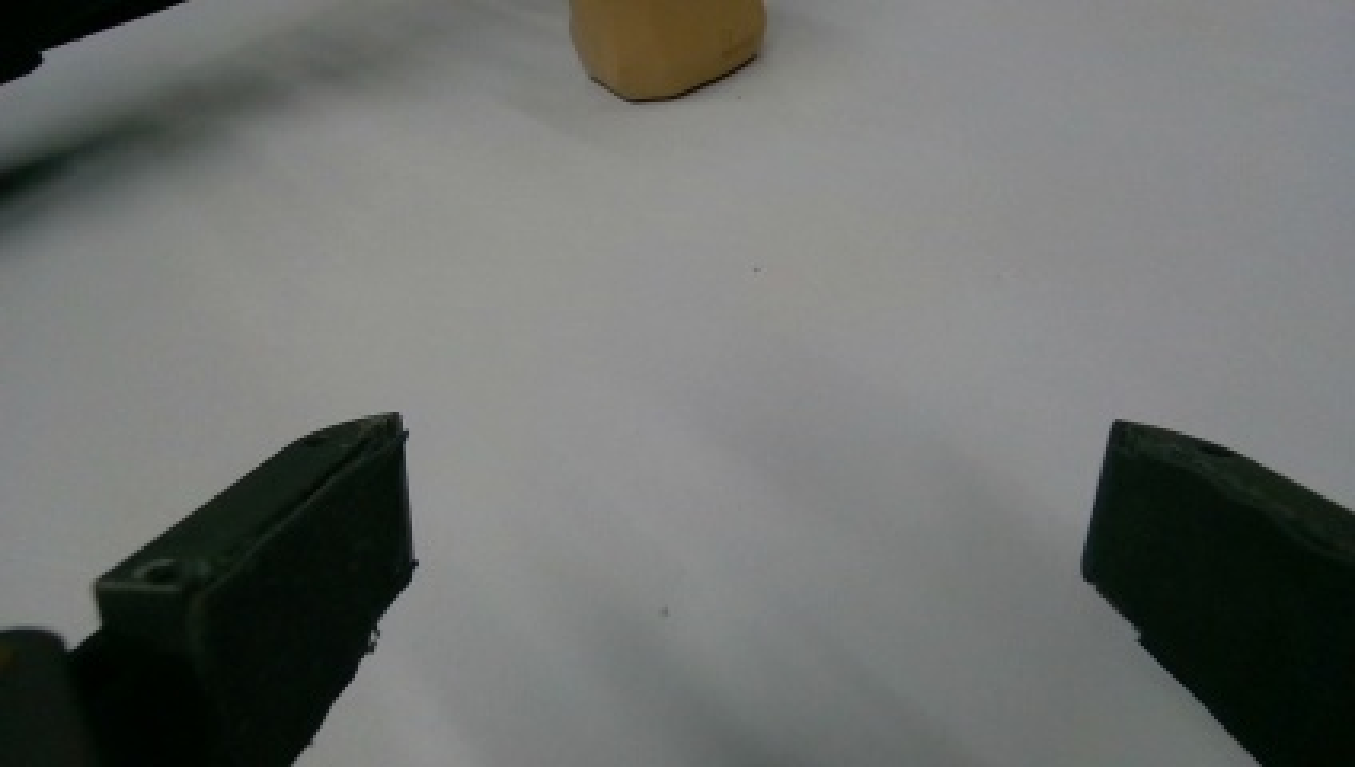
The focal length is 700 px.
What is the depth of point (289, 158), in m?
0.323
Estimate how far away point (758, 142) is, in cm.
26.3
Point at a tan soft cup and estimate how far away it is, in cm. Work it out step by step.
Location: (659, 46)
Edge pixels: (580, 51), (755, 51)
Size in the image = 755 - 580 = 175 px
True size ~ 7.6 cm
Depth = focal length * true size / size in the image = 700 * 7.6 / 175 = 30.4 cm
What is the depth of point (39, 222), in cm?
32.0
